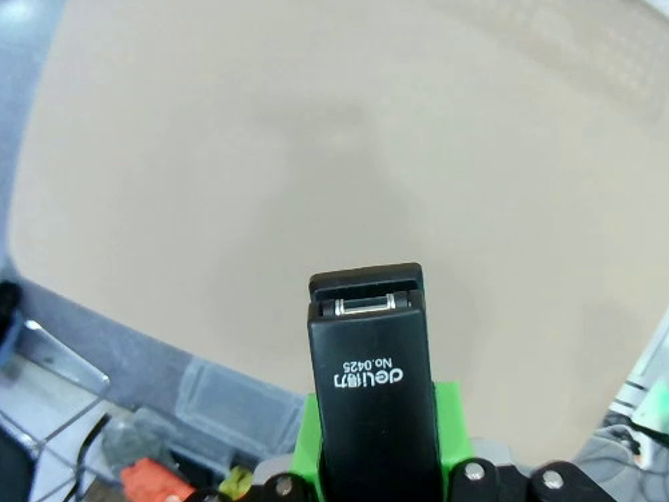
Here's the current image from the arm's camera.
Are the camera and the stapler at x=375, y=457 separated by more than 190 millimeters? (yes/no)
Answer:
No.
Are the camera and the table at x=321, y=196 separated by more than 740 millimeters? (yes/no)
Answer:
No.
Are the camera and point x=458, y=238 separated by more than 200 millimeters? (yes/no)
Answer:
Yes.
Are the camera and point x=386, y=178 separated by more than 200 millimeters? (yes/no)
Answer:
Yes.
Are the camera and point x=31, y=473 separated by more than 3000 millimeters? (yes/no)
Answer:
No.
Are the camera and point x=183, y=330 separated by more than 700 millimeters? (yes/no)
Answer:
No.
